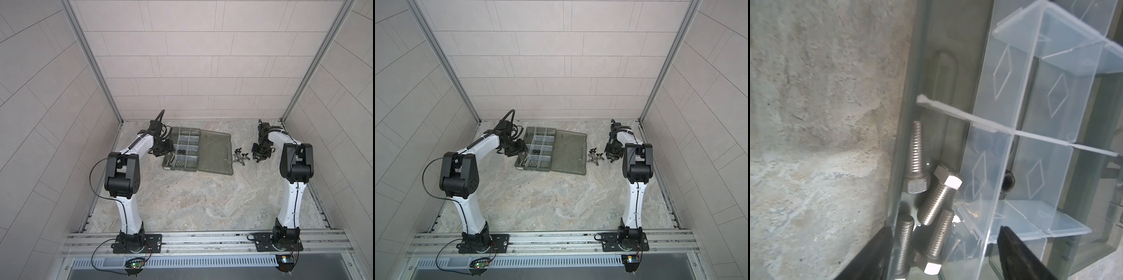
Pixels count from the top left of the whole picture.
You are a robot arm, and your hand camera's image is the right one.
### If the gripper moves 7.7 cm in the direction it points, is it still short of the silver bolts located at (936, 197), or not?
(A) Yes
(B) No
B

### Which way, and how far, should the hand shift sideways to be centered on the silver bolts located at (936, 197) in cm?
0.8 cm to the left.

